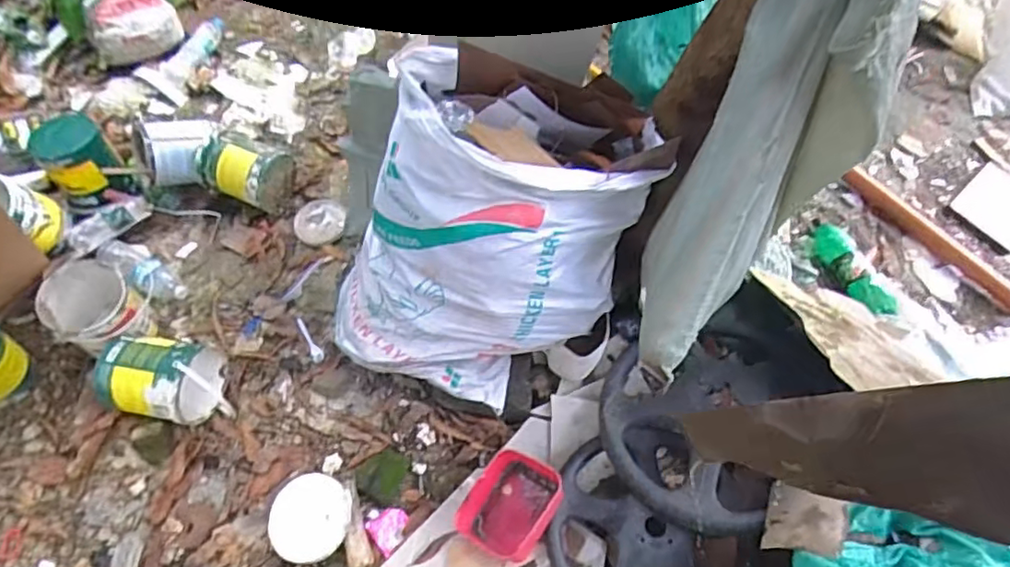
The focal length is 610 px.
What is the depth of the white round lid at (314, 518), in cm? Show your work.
Endpoints: (309, 472), (309, 564)
True span: about 19.4 cm
Span in the image = 564 - 472 = 92 px
Depth = focal length * true span / span in the image = 610 * 19.4 / 92 = 128.6 cm
